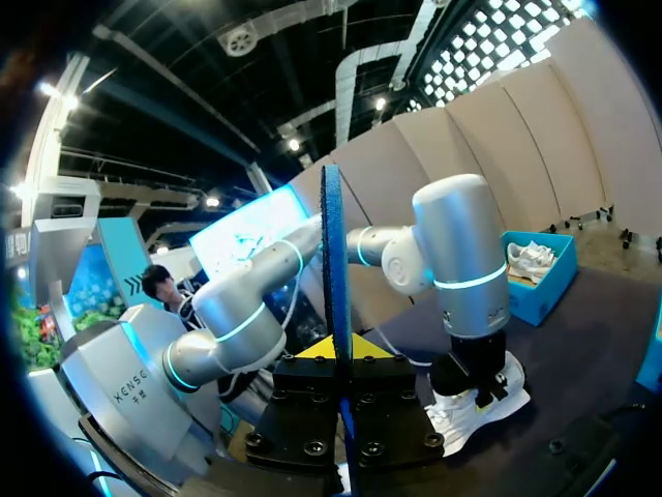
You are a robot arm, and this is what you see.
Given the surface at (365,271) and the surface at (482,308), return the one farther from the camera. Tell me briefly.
The farther one is the surface at (365,271).
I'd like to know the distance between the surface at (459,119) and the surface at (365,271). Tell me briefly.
Looks like 193 cm.
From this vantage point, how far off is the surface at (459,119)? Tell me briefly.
It's roughly 176 cm from the lens.
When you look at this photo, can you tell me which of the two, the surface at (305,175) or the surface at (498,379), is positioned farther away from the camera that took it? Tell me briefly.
That would be the surface at (305,175).
